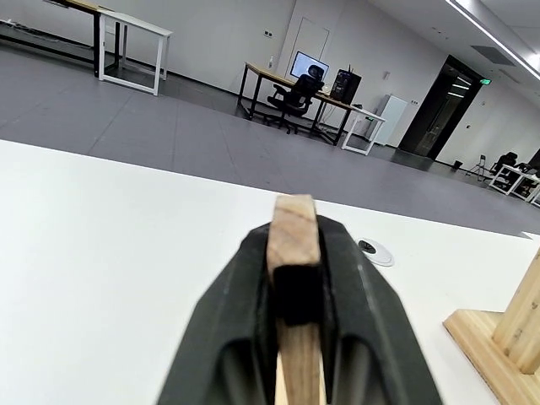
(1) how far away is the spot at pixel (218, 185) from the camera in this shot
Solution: 45.4 centimeters
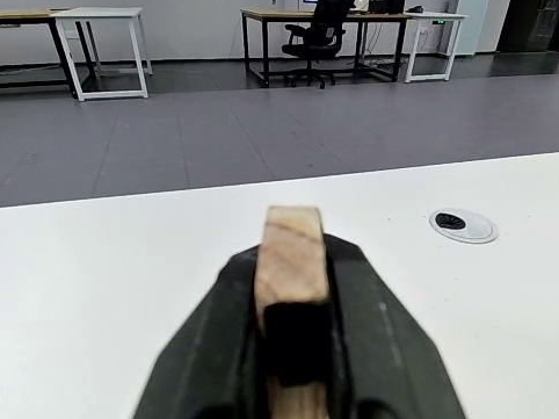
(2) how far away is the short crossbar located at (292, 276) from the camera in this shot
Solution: 6.7 centimeters
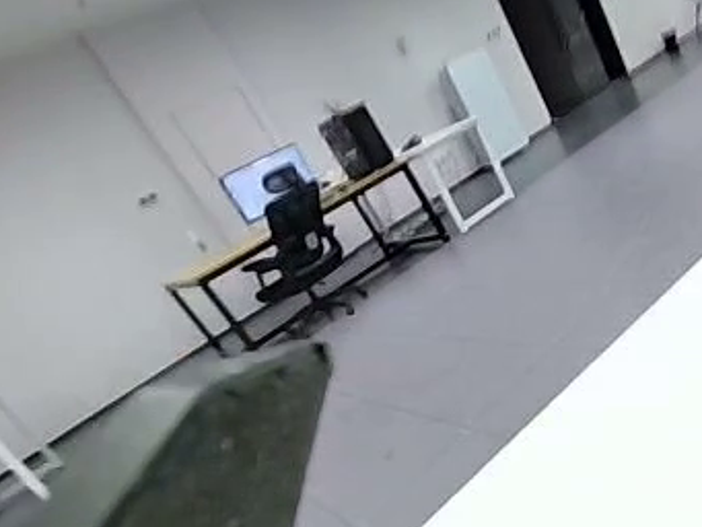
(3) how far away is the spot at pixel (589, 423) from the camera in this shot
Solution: 51.9 centimeters
